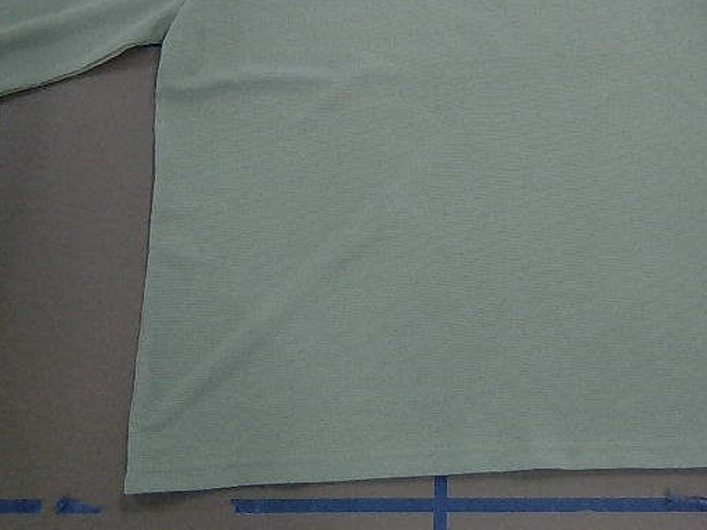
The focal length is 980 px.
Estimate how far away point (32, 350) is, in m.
0.795
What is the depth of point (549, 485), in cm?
76.5
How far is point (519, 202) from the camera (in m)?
0.845
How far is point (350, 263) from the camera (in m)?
0.822
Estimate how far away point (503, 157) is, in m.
0.860
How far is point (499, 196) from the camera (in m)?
0.847
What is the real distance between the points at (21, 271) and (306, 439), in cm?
28.3
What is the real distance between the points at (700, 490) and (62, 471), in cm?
49.9
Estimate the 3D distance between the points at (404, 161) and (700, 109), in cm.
27.0
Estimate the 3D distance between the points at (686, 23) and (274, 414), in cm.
50.1
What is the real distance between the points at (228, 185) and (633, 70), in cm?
37.5
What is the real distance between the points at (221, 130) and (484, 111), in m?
0.233
